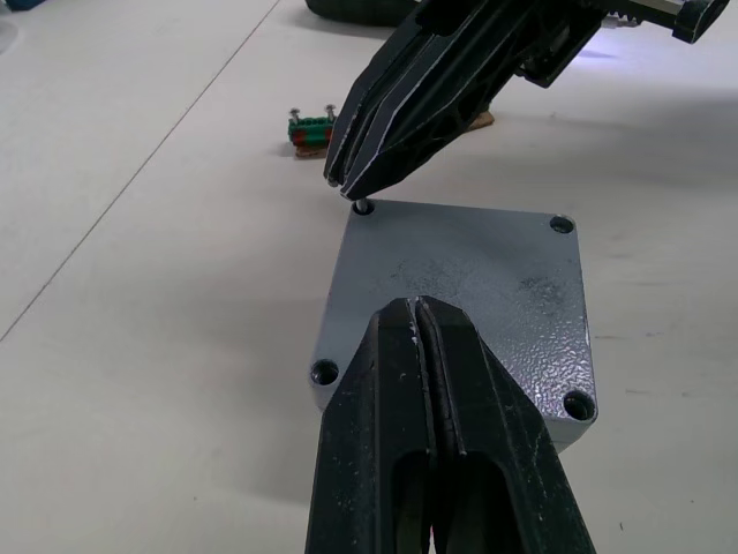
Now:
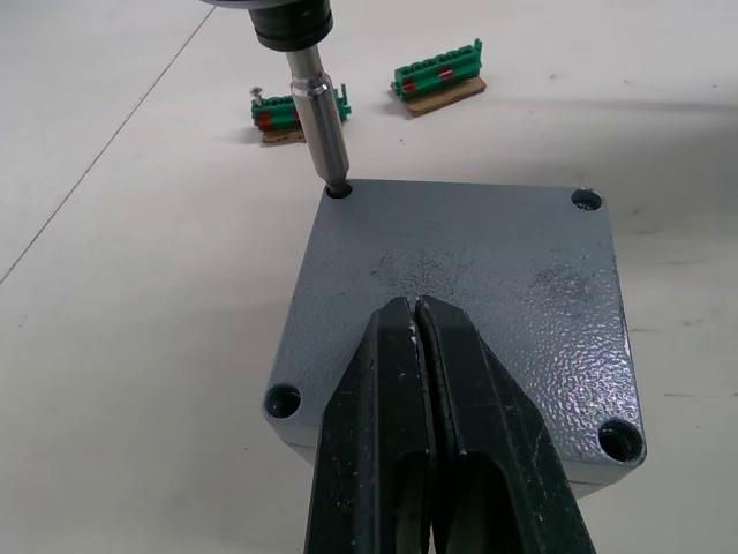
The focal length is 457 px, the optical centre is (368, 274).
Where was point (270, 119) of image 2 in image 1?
[304, 136]
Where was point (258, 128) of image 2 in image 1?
[293, 143]
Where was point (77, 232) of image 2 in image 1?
[131, 223]
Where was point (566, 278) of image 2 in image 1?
[544, 285]
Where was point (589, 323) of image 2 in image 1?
[560, 320]
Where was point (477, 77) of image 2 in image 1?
[487, 112]
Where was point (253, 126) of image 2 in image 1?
[288, 141]
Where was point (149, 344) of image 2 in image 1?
[194, 322]
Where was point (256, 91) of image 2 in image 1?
[294, 112]
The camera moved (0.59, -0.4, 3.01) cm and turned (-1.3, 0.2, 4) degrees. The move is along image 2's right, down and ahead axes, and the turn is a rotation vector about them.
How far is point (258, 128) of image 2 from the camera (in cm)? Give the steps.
Same point in image 1: (293, 143)
Lens distortion: small
Corrected for the turn = (293, 143) rotated by (1.3, -0.2, -4) degrees = (281, 137)
Parallax in x = 281 - 258 = 23 px
Pixels from centre = 281 - 368 = -87 px
Depth = (focal length * move right - pixels from centre * move ahead) / parallax = (457 * 0.59 - (-87) * 3.01) / 23 = (269.63 - (-261.87)) / 23 = 531.5 / 23 = 23.1 cm
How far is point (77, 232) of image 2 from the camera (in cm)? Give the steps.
Same point in image 1: (131, 223)
Lens distortion: small
Corrected for the turn = (131, 223) rotated by (1.3, -0.2, -4) degrees = (125, 229)
Parallax in x = 125 - 77 = 48 px
Pixels from centre = 125 - 368 = -243 px
Depth = (focal length * move right - pixels from centre * move ahead) / parallax = (457 * 0.59 - (-243) * 3.01) / 48 = (269.63 - (-731.43)) / 48 = 1001.06 / 48 = 20.9 cm
